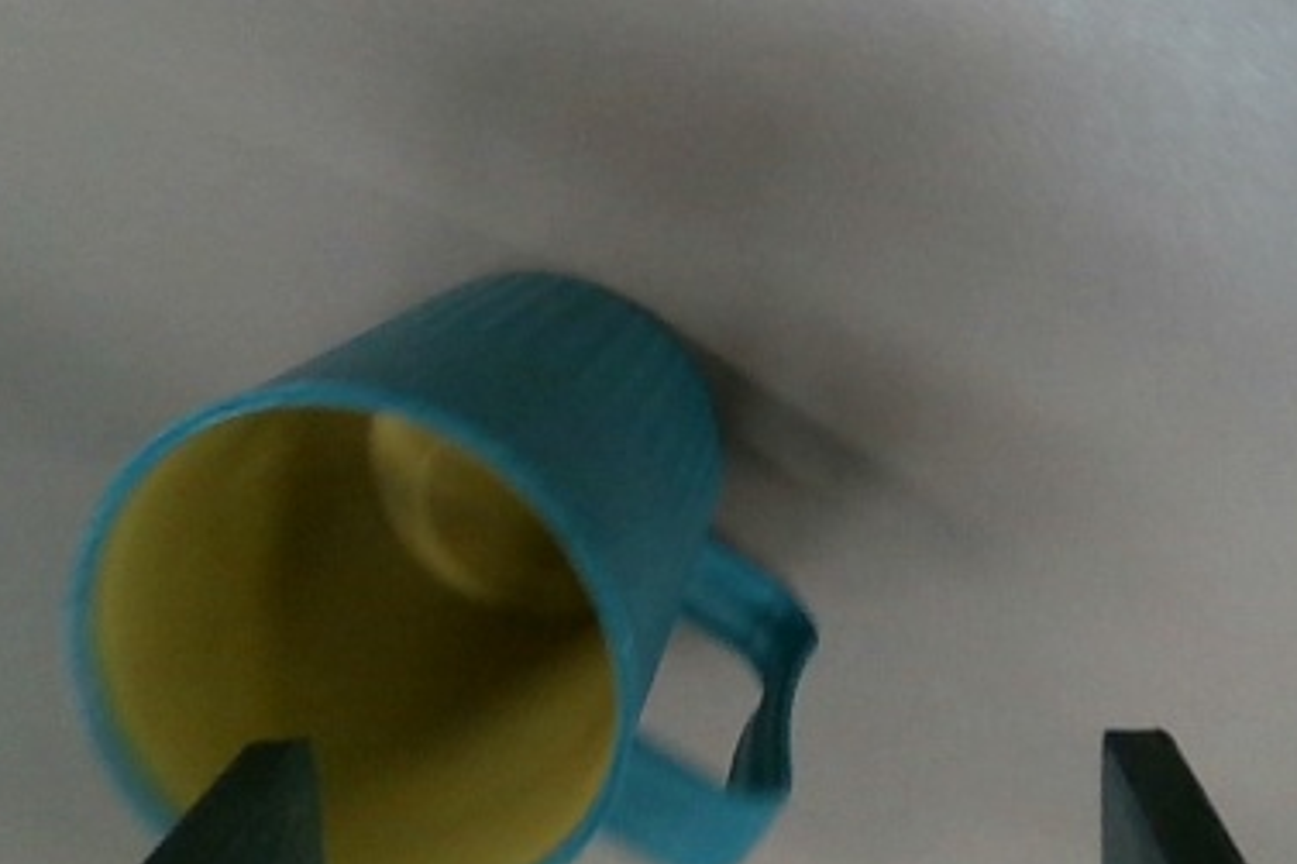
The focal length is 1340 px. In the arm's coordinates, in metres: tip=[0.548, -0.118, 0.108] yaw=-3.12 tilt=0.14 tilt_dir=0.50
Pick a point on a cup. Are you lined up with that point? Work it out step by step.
Cup: pixel (428, 576)
Where the gripper would land: (810, 466)
Gap right in the picture ~ -0.079 m
Gap up in the picture ~ -0.022 m
Picture right, in the arm's axes = (cos(yaw), sin(yaw)) = (cos(-3.12), sin(-3.12)) = (-1.000, -0.022)
Picture up, in the arm's axes = (-sin(yaw), cos(yaw)) = (0.022, -1.000)
Move = gap right * picture right + gap up * picture up = -0.079 * (-1.000, -0.022) + (-0.022) * (0.022, -1.000) = (0.079, 0.024) m
Target = tip + move = (0.548, -0.118) + (0.079, 0.024) = (0.627, -0.094) m
Length of the move = sqrt(0.079**2 + 0.024**2) = 0.083 m
Lined up (within 0.02 m)? 0.083 >= 0.02, so no
